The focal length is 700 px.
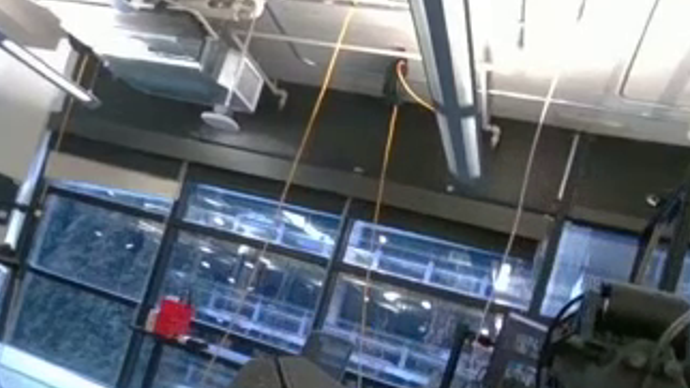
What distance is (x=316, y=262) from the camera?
489.8 centimetres

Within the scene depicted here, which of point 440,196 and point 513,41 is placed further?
point 440,196

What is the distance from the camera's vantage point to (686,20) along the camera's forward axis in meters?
3.628

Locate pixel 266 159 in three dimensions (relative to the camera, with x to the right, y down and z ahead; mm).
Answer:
(-592, -251, 5182)

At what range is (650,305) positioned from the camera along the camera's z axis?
619mm

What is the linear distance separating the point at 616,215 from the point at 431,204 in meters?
1.108

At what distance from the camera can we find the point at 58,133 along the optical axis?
5497mm

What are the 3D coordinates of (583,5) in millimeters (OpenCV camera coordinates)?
(1106, -884, 3649)

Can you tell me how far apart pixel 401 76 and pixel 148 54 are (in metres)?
1.741

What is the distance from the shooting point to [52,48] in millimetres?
4943

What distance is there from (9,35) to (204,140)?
62.07 inches

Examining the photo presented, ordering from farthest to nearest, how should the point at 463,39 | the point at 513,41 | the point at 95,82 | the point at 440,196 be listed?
1. the point at 95,82
2. the point at 440,196
3. the point at 513,41
4. the point at 463,39

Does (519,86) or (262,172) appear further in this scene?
(262,172)

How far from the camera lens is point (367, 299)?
4773 mm

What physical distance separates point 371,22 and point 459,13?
1484 millimetres

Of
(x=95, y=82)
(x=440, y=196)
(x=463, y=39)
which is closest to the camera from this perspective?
(x=463, y=39)

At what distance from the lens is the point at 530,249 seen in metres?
4.692

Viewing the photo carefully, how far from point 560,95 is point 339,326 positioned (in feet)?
6.491

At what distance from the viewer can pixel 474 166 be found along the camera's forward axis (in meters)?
4.613

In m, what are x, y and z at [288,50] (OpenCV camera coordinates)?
(-0.405, -0.971, 4.856)

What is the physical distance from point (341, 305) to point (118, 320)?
1.678 metres

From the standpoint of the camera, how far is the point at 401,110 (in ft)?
16.843

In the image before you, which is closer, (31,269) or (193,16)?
(193,16)
